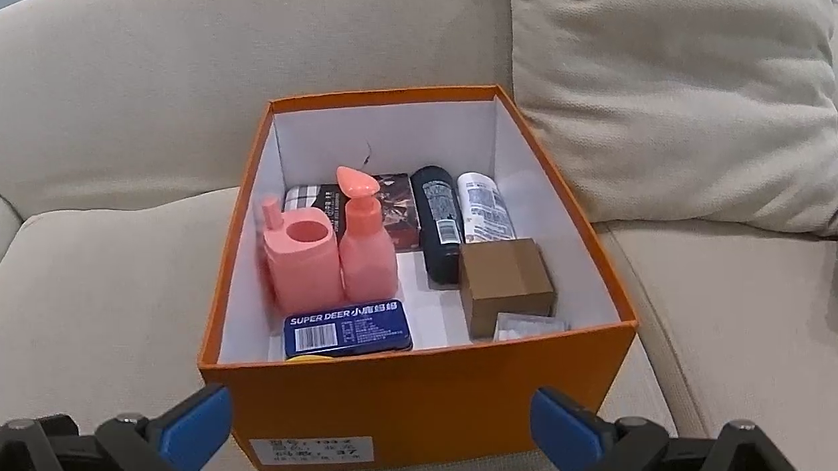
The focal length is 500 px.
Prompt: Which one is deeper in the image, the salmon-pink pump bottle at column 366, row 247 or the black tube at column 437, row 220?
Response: Probably the black tube.

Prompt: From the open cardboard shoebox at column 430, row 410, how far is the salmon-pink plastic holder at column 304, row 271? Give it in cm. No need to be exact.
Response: Around 14 cm, point to point.

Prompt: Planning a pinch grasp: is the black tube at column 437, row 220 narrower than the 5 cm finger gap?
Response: yes

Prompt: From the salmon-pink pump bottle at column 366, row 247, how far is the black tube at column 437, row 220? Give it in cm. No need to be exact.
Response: 8 cm

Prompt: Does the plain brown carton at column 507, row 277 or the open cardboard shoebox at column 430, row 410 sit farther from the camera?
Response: The plain brown carton is the more distant one.

